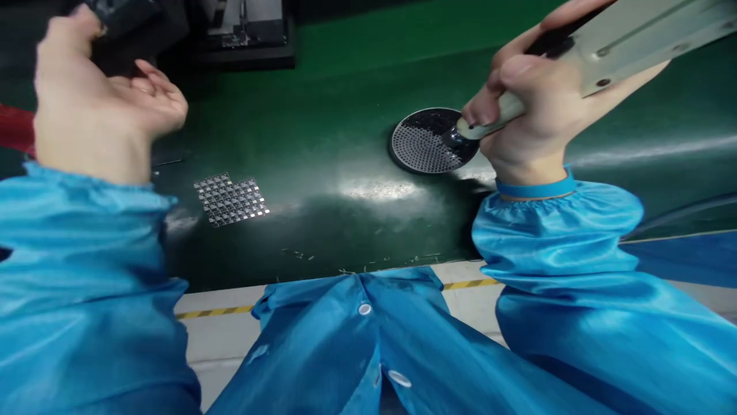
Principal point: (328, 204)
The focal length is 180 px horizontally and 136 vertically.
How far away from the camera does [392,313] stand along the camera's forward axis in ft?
0.81

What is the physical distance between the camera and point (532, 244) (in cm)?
19.4

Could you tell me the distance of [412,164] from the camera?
0.25 metres

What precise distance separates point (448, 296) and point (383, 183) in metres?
1.21

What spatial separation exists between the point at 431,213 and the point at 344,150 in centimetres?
17.7

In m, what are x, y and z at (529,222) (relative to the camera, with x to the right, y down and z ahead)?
(0.214, 0.025, 0.192)

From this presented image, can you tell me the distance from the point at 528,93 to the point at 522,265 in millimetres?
215

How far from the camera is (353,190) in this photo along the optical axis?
0.27 meters

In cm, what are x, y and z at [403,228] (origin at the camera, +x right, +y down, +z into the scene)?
(10.9, 4.5, 26.6)

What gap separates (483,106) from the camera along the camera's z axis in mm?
145

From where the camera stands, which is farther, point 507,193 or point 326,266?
point 326,266

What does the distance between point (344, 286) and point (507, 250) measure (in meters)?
0.25

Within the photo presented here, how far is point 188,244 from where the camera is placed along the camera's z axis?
0.936 feet

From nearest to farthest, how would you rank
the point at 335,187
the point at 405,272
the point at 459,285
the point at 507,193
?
1. the point at 507,193
2. the point at 335,187
3. the point at 405,272
4. the point at 459,285

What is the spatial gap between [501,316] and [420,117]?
1.237 ft

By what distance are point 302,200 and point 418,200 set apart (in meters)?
0.17

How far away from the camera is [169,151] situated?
28.5 centimetres

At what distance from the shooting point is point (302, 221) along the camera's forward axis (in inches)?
10.79

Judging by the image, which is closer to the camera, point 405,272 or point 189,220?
point 189,220

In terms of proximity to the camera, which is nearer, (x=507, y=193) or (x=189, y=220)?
(x=507, y=193)

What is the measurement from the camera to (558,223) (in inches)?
6.69

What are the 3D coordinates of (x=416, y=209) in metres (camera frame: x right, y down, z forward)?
(0.127, 0.009, 0.264)

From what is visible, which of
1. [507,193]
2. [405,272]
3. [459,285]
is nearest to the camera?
[507,193]
